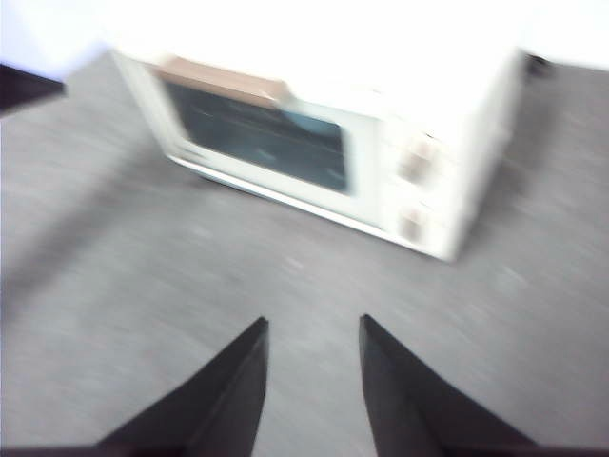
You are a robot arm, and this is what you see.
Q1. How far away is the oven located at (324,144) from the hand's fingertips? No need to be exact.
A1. About 28 cm.

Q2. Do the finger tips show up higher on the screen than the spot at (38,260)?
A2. No.

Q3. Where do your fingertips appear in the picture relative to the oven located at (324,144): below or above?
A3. Below.

